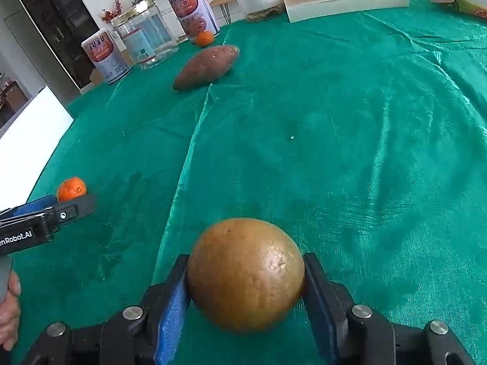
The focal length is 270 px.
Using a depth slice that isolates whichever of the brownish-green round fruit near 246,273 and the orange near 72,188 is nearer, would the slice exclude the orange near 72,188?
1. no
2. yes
2

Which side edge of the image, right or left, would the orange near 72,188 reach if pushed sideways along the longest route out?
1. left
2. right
2

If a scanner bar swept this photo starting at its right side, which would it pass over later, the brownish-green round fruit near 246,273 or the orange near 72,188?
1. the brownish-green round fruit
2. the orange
2

